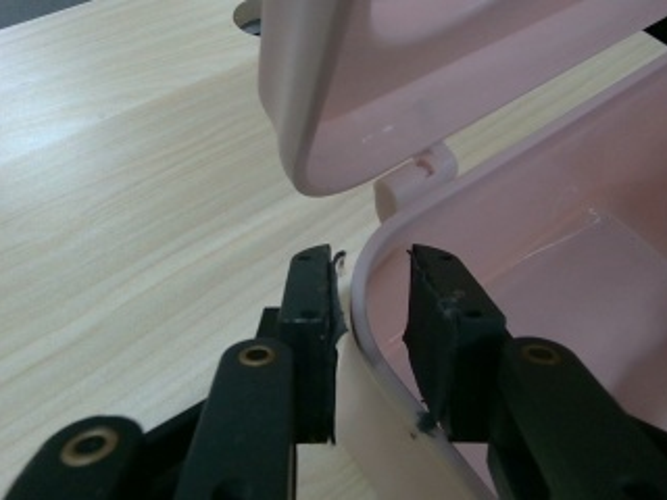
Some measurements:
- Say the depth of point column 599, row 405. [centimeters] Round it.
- I'd estimate 6 centimeters.
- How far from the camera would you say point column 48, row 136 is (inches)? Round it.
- Roughly 10 inches.
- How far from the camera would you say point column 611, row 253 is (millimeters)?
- Approximately 250 millimeters.
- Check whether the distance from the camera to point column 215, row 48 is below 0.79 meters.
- Yes.
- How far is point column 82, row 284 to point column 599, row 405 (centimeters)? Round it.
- 23 centimeters
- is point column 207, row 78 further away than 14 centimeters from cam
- Yes.
